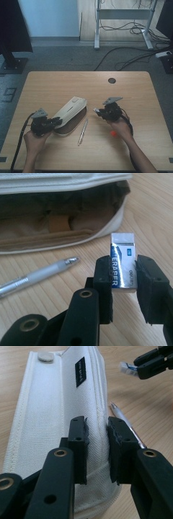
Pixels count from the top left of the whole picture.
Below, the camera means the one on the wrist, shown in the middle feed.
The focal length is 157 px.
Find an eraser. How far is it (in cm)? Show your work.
Location: (123, 261)
Edges: (122, 233), (124, 291)
Apparent size = √((124 - 122)² + (291 - 233)²) = 58 px
Real size ≈ 3.5 cm
Depth = focal length · real size / apparent size = 157 · 3.5 / 58 = 9.5 cm
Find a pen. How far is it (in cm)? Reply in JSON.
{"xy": [19, 281], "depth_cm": 15.1}
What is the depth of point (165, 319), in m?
0.074
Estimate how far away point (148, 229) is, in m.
0.179
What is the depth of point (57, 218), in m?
0.183
